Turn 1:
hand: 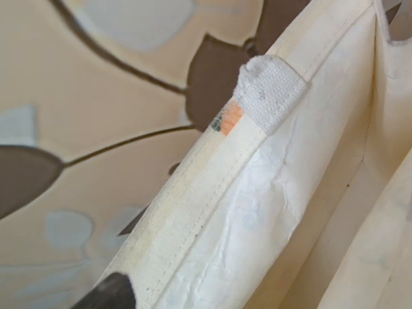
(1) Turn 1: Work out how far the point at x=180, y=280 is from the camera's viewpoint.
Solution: About 200 mm.
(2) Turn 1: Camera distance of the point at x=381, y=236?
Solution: 165 mm or so.
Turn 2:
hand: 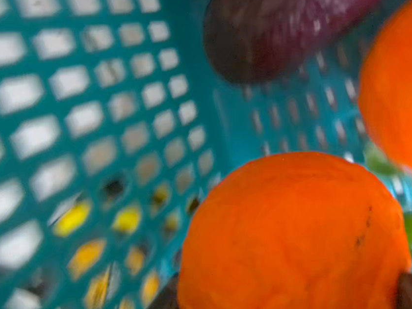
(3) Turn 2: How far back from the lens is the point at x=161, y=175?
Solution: I'd estimate 126 mm.
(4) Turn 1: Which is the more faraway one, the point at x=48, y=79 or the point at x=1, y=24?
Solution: It's the point at x=48, y=79.
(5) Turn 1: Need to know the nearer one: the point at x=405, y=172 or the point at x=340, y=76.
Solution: The closer one is the point at x=405, y=172.
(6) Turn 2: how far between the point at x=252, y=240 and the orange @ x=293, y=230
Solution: Approximately 9 mm.
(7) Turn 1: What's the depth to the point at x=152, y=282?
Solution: The point at x=152, y=282 sits about 195 mm away.
